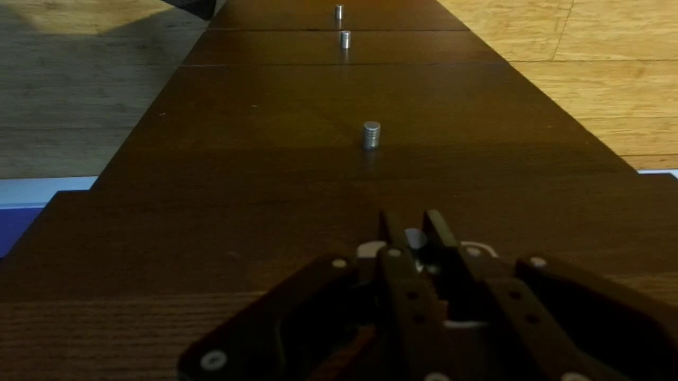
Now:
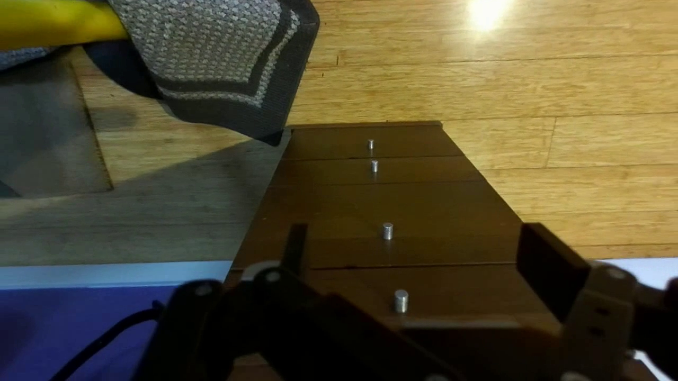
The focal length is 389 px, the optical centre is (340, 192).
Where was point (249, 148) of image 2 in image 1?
[171, 22]
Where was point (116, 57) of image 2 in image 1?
out of view
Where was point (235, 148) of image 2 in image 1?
[152, 21]
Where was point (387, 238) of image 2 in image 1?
[371, 147]
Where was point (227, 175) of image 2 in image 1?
[145, 62]
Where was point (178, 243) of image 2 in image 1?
[91, 151]
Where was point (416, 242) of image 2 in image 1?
[419, 155]
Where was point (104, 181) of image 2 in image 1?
out of view
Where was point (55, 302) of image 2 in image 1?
out of view
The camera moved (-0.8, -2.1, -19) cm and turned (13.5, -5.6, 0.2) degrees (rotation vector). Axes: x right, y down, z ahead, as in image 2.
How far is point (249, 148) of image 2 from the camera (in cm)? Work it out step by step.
Same point in image 1: (171, 22)
Lens distortion: small
Without the rotation = (171, 22) rotated by (-13.5, 5.6, -0.2) degrees = (224, 127)
Disparity in x = 224 − 249 = -25 px
Pixels from centre = 224 − 340 = -116 px
Depth = (focal length × move right − pixels from centre × move ahead) ÷ disparity = (389 × (-0.8) − (-116) × (-19)) ÷ (-25) = (-311.2 − 2204) ÷ (-25) = -2515.2 ÷ (-25) = 100.6 cm
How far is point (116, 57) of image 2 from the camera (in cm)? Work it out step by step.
Same point in image 1: out of view, so can't triangulate
Depth by eye ≈ 90.3 cm
